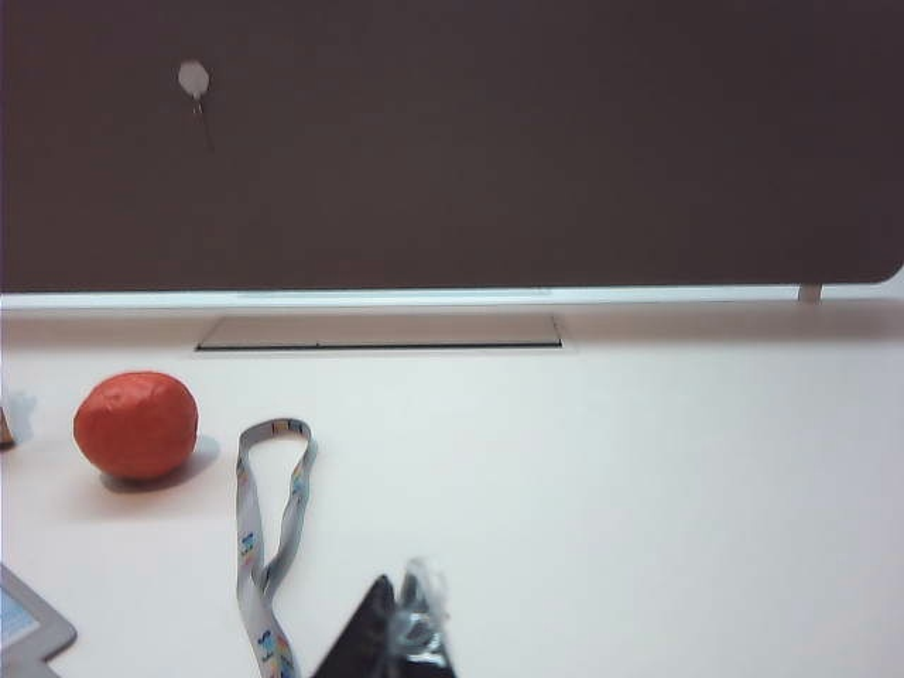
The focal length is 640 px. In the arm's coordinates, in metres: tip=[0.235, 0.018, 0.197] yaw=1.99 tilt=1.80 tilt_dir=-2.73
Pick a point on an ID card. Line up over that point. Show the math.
ID card: at (27, 620)
Spot straight below the gripper: below the picture
Offset right in the picture ≈ -0.211 m
Offset up in the picture ≈ 0.174 m
Picture right, in the arm's axes = (cos(yaw), sin(yaw)) = (cos(1.99), sin(1.99)) = (-0.407, 0.913)
Picture up, in the arm's axes = (-sin(yaw), cos(yaw)) = (-0.913, -0.407)
Move = offset right × picture right + offset up × picture up = -0.211 × (-0.407, 0.913) + 0.174 × (-0.913, -0.407) = (-0.073, -0.263) m
Target = tip + move = (0.235, 0.018) + (-0.073, -0.263) = (0.162, -0.245) m
Distance to move = √((-0.073)² + (-0.263)²) = 0.273 m
Lined up before the move (within 0.02 m)? 0.273 ≥ 0.02, so no
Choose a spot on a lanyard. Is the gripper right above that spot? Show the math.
Lanyard: at (269, 521)
Spot straight below the gripper: below the picture
Offset right in the picture ≈ -0.114 m
Offset up in the picture ≈ 0.253 m
Picture right, in the arm's axes = (cos(yaw), sin(yaw)) = (cos(1.99), sin(1.99)) = (-0.407, 0.913)
Picture up, in the arm's axes = (-sin(yaw), cos(yaw)) = (-0.913, -0.407)
Move = offset right × picture right + offset up × picture up = -0.114 × (-0.407, 0.913) + 0.253 × (-0.913, -0.407) = (-0.185, -0.207) m
Target = tip + move = (0.235, 0.018) + (-0.185, -0.207) = (0.050, -0.189) m
Distance to move = √((-0.185)² + (-0.207)²) = 0.278 m
Lined up (within 0.02 m)? 0.278 ≥ 0.02, so no
